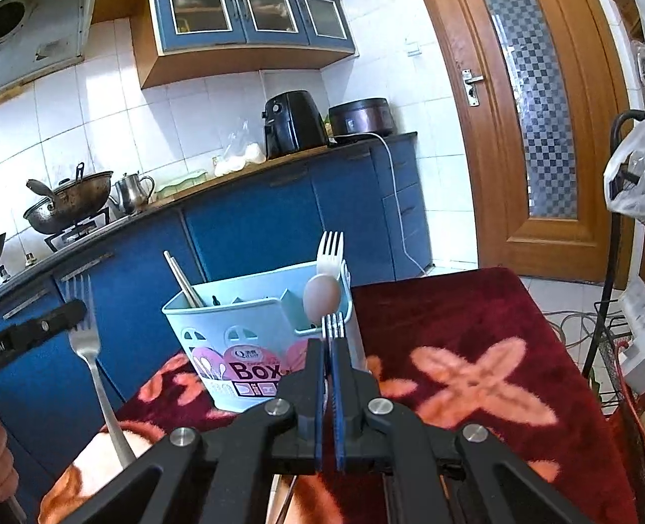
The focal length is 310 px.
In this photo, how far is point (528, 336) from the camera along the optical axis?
0.975 feet

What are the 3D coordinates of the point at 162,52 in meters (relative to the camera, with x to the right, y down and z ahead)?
(-0.561, -0.740, 0.787)

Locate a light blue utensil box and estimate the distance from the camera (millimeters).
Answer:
(248, 337), 270 millimeters

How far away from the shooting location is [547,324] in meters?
0.305

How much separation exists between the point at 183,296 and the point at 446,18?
1.550m

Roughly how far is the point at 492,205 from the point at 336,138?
2.813 ft

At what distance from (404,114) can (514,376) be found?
5.057ft

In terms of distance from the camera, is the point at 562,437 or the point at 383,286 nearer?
the point at 562,437

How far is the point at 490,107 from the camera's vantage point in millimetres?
1110

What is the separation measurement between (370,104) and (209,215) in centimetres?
98.7

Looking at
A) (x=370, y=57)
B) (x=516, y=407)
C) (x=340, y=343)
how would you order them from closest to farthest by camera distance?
1. (x=340, y=343)
2. (x=516, y=407)
3. (x=370, y=57)

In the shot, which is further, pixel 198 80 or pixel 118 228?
pixel 198 80

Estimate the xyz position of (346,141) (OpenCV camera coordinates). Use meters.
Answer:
(0.117, -0.604, 1.448)

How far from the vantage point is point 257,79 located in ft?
4.559

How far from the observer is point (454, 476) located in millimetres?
60

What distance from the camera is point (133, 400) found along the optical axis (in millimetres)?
358

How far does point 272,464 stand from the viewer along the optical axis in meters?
0.065

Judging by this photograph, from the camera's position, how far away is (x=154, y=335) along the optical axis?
71.0cm

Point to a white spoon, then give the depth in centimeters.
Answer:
[322, 295], 22.0 centimeters
